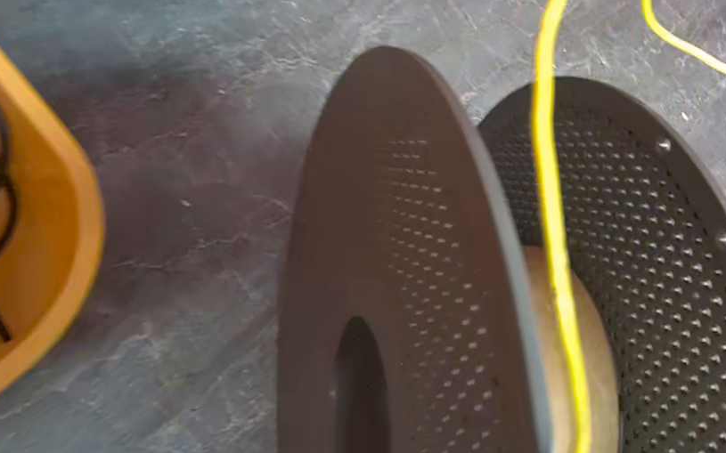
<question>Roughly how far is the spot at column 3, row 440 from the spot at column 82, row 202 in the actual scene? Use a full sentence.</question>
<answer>The Euclidean distance from the spot at column 3, row 440 to the spot at column 82, row 202 measures 3.6 inches.</answer>
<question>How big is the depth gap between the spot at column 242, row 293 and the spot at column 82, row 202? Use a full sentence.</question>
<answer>From the camera, the spot at column 242, row 293 is more distant than the spot at column 82, row 202 by 2.8 inches.</answer>
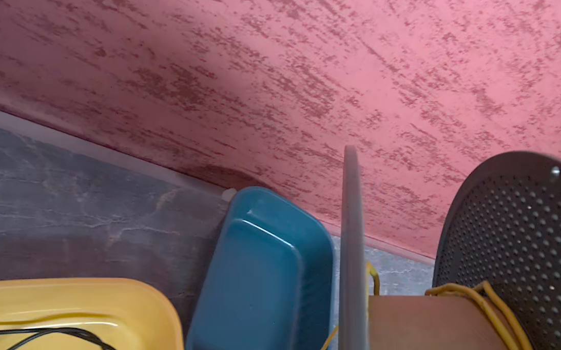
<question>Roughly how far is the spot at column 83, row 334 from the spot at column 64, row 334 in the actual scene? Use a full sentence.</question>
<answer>The Euclidean distance from the spot at column 83, row 334 to the spot at column 64, row 334 measures 1.1 inches.</answer>
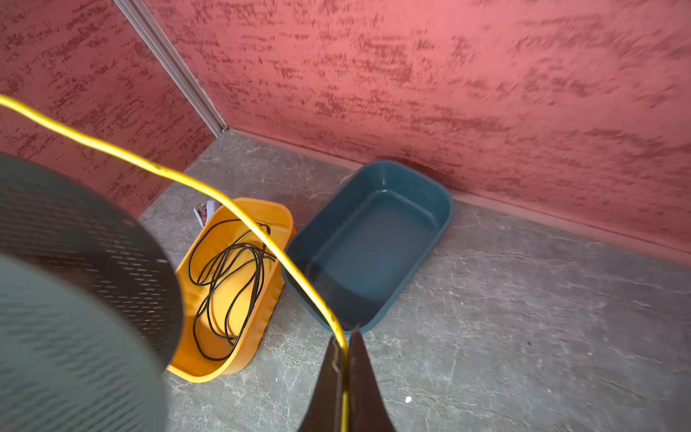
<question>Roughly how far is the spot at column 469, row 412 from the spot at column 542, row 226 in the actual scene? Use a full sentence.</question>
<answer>The Euclidean distance from the spot at column 469, row 412 to the spot at column 542, row 226 measures 10.1 inches.</answer>
